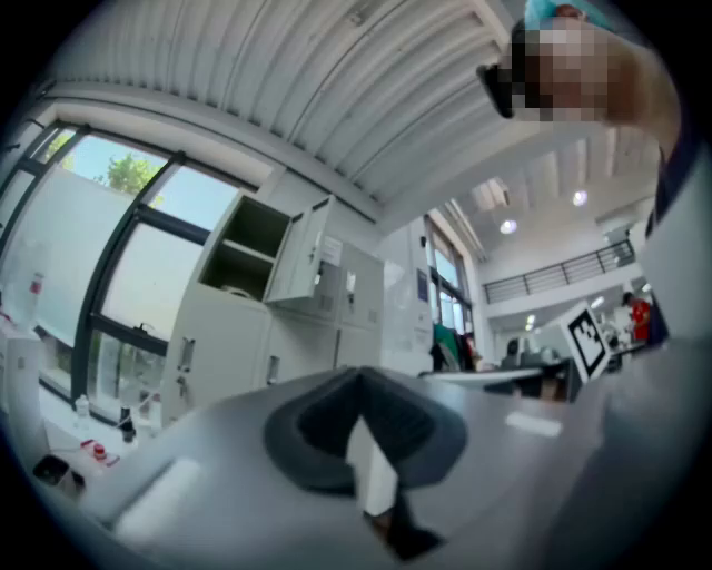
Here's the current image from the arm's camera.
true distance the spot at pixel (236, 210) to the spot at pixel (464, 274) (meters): 6.01
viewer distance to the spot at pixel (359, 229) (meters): 1.69
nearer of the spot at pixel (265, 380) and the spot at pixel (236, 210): spot at pixel (265, 380)
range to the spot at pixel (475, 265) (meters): 5.22
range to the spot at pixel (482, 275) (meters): 5.20
